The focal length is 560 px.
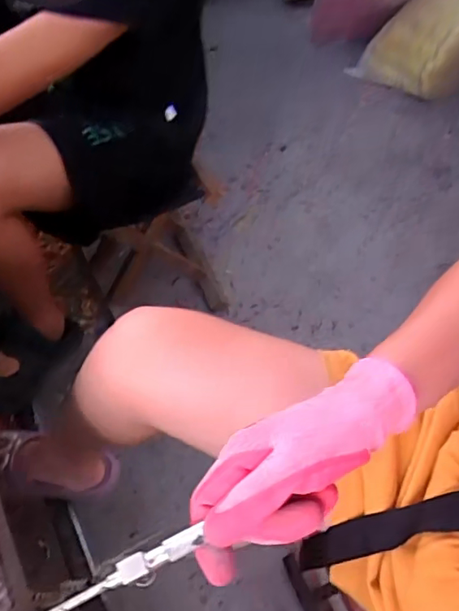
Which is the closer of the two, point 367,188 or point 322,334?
point 322,334

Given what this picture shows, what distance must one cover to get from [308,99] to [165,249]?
0.621m

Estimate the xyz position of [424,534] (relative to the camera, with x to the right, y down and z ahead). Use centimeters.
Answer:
(14.4, 16.9, 40.0)

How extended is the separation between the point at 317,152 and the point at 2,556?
1.206 m

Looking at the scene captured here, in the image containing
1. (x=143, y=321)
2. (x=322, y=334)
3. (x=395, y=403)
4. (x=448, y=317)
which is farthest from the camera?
(x=322, y=334)

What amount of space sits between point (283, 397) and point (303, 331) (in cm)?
63.1

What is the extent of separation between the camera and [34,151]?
0.735 m

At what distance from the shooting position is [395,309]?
114.4 cm

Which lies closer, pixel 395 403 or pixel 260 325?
pixel 395 403

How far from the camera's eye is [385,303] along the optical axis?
1149 millimetres

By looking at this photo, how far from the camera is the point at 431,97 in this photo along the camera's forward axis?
1424 mm

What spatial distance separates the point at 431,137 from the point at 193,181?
73.9 cm

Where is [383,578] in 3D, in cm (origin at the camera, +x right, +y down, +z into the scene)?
(12.4, 22.0, 43.7)

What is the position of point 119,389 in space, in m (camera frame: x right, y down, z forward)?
(-0.100, 0.077, 0.513)

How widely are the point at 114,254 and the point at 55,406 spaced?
0.371 m

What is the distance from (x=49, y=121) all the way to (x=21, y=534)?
2.188 feet

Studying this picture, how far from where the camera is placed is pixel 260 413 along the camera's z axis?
1.671ft

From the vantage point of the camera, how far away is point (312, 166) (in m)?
1.388

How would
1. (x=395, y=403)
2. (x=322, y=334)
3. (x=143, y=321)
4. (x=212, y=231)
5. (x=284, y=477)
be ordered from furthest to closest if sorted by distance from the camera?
(x=212, y=231), (x=322, y=334), (x=143, y=321), (x=395, y=403), (x=284, y=477)

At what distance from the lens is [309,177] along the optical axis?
53.91 inches

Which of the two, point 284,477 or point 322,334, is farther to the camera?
point 322,334

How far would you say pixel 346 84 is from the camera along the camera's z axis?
1462 millimetres

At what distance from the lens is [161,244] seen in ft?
3.572
